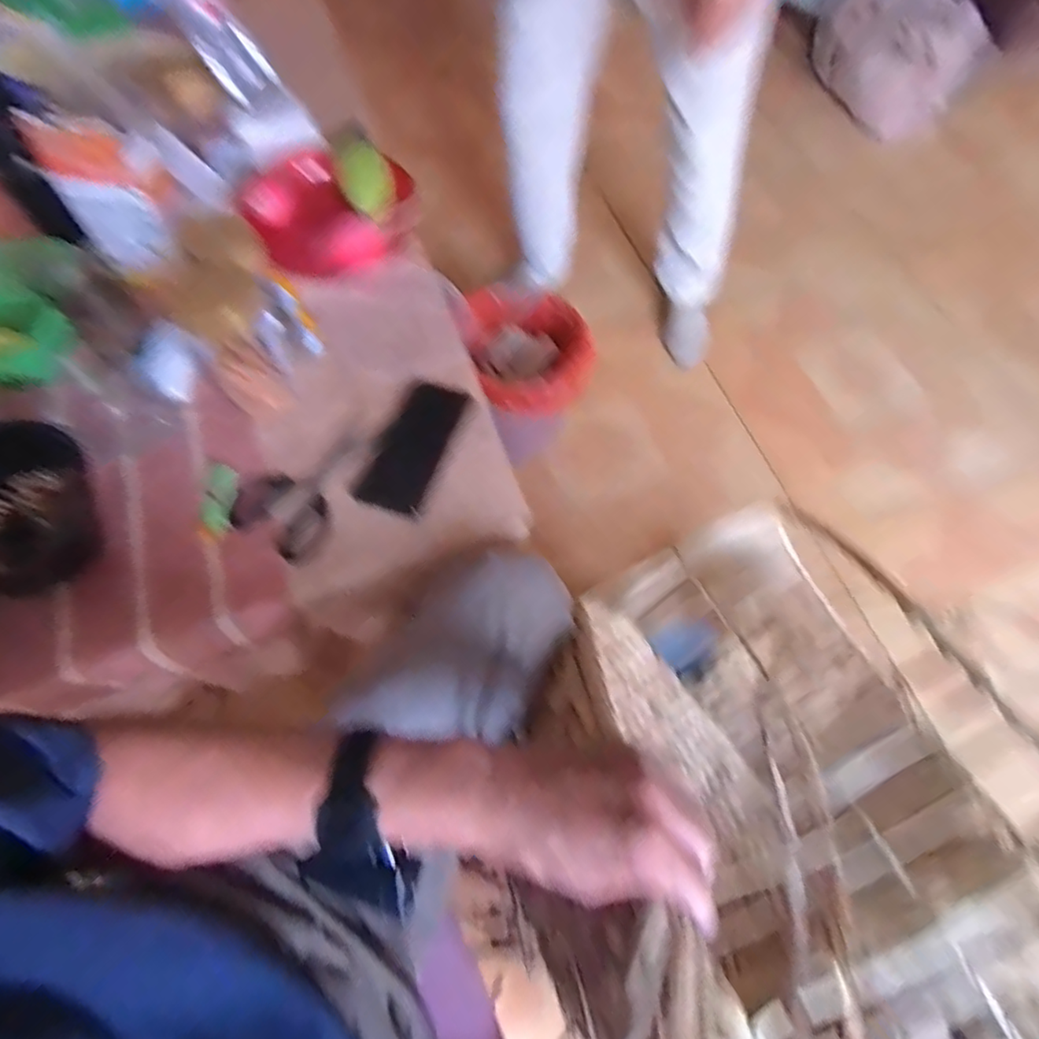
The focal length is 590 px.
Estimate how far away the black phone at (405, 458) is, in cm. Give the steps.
Edge pixels: (443, 385), (380, 509)
Real span parallel to the image plane ≈ 14.5 cm
Span in the image = sqrt((443 - 380)^2 + (509 - 385)^2) = 139 px
Distance from the camera = focal length * real span / span in the image = 590 * 14.5 / 139 = 61.5 cm
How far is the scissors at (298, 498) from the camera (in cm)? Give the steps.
Edge pixels: (356, 431), (278, 554)
Real span parallel to the image plane ≈ 14.9 cm
Span in the image = sqrt((356 - 278)^2 + (554 - 431)^2) = 146 px
Distance from the camera = focal length * real span / span in the image = 590 * 14.9 / 146 = 60.2 cm
